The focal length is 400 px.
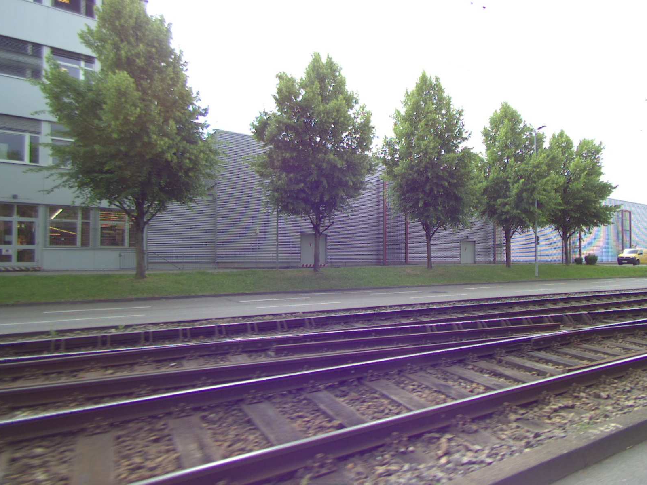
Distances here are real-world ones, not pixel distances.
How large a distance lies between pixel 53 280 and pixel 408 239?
27.0 metres

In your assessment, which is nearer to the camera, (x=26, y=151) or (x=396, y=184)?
(x=26, y=151)

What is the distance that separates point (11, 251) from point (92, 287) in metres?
9.33

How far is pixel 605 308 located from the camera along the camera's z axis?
926 cm

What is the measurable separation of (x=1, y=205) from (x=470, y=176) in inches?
1178

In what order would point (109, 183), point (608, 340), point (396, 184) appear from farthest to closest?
point (396, 184) > point (109, 183) > point (608, 340)

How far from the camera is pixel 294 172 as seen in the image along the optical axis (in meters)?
21.4

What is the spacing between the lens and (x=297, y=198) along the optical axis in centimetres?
2135

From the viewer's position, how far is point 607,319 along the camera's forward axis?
860cm

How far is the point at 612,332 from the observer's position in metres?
6.95

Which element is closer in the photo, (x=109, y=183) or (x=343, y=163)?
(x=109, y=183)

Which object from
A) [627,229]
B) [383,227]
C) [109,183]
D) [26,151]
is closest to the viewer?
[109,183]

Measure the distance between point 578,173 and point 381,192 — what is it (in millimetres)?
17568

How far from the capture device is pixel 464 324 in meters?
7.66

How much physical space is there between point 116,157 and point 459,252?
32.4 meters

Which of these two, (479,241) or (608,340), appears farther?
(479,241)

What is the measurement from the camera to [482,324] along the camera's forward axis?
7597mm

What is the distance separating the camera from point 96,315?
10374 mm

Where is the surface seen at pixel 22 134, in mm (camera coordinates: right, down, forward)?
(-16522, -5725, 22866)

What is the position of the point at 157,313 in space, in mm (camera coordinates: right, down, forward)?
(-4244, 1767, 10478)

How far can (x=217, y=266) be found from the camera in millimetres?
25966

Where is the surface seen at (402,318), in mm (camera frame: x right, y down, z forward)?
(1812, 1653, 8968)

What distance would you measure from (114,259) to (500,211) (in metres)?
29.8
